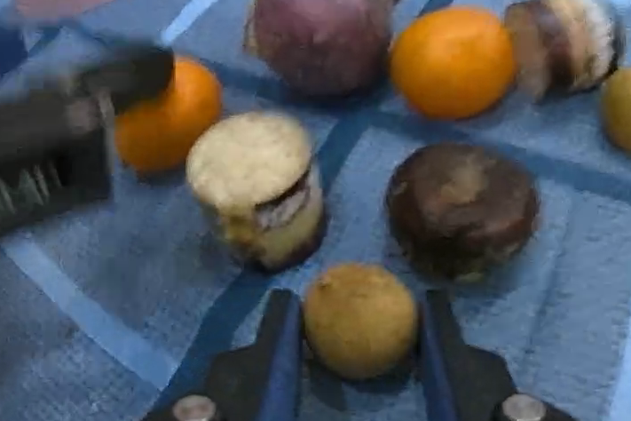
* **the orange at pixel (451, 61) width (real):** 4 centimeters
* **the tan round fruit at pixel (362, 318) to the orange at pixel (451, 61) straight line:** 9 centimeters
